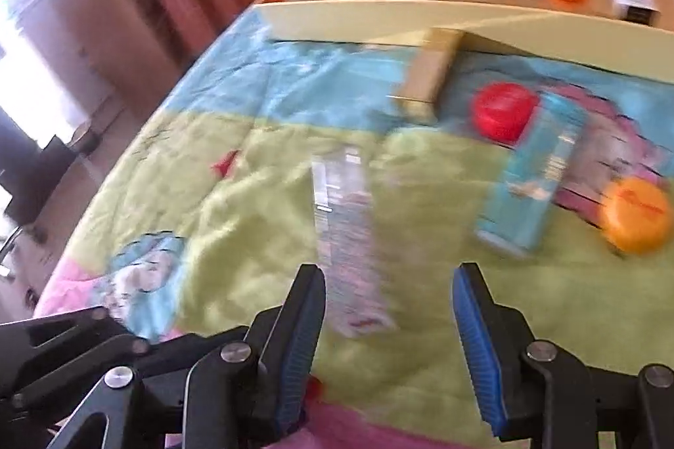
[request] What's the actual width across the red cap seen at x=503, y=107?
[reply] 2.8 centimeters
[request] Could you tell me how far apart the red cap seen at x=503, y=107 and the orange cap seen at x=638, y=216 really are?
[reply] 7.9 centimeters
